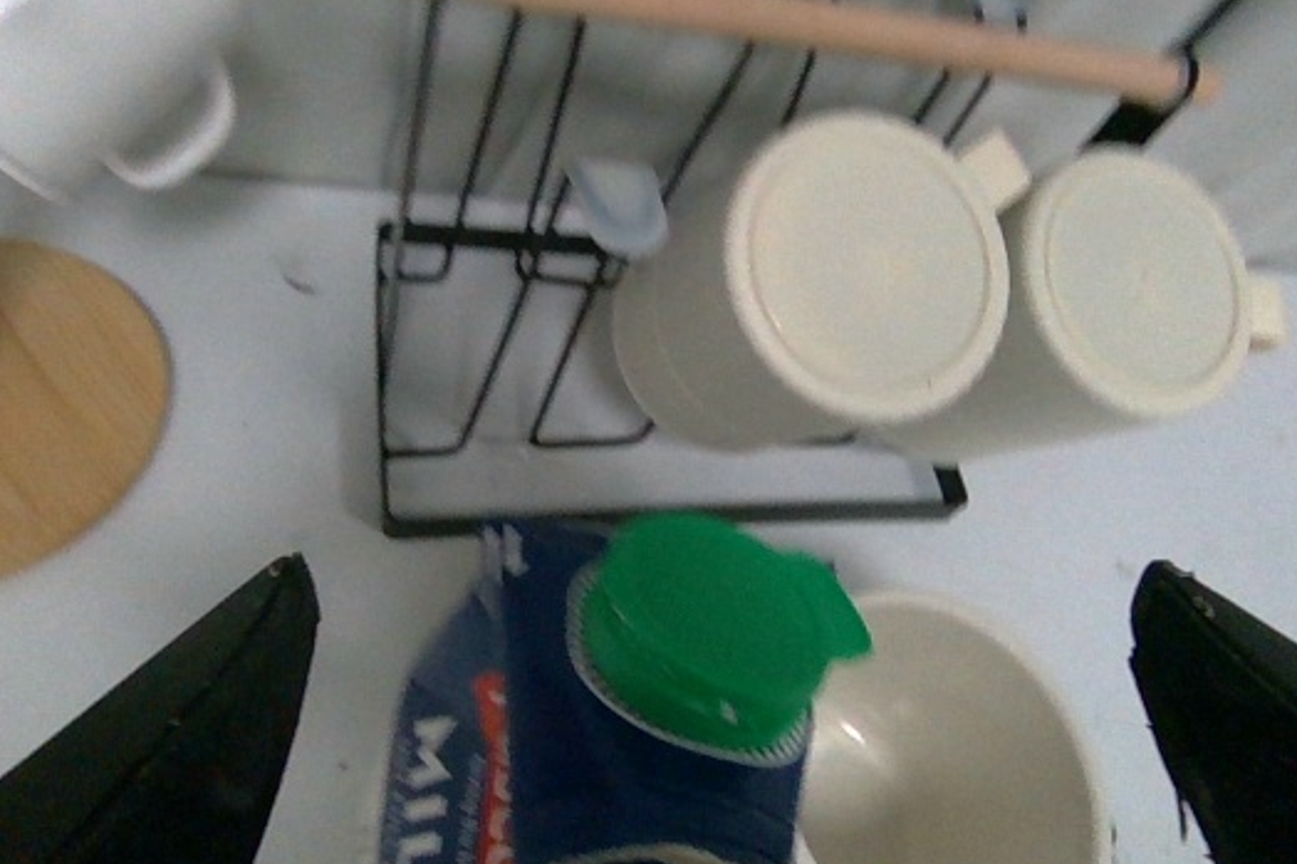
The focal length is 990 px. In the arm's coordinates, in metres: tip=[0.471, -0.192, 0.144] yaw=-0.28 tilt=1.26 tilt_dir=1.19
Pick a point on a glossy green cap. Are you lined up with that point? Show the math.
Glossy green cap: pixel (716, 635)
Spot straight below the gripper: (652, 632)
Error right in the image ≈ 0.007 m
Error up in the image ≈ 0.000 m
Image right, in the arm's axes = (cos(yaw), sin(yaw)) = (cos(-0.28), sin(-0.28)) = (0.961, -0.276)
Image up, in the arm's axes = (-sin(yaw), cos(yaw)) = (0.276, 0.961)
Move = error right × image right + error up × image up = 0.007 × (0.961, -0.276) + 0.000 × (0.276, 0.961) = (0.007, -0.002) m
Goal = tip + move = (0.471, -0.192) + (0.007, -0.002) = (0.478, -0.194) m
Length of the move = √(0.007² + (-0.002)²) = 0.007 m
Lined up (within 0.02 m)? 0.007 < 0.02, so yes
